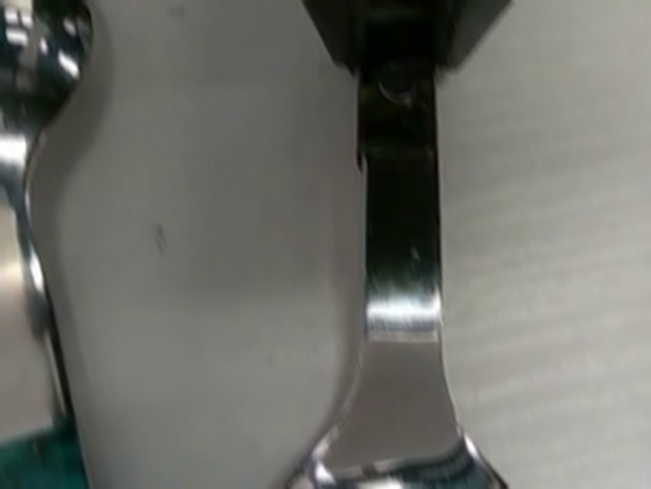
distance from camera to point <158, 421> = 0.129 meters
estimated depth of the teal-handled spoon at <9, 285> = 0.129 meters
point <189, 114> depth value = 0.146 meters
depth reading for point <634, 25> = 0.151 meters
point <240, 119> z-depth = 0.145 meters
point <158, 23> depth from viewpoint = 0.152 meters
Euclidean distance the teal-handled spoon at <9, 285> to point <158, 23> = 0.054 meters
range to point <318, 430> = 0.127 meters
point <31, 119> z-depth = 0.139 meters
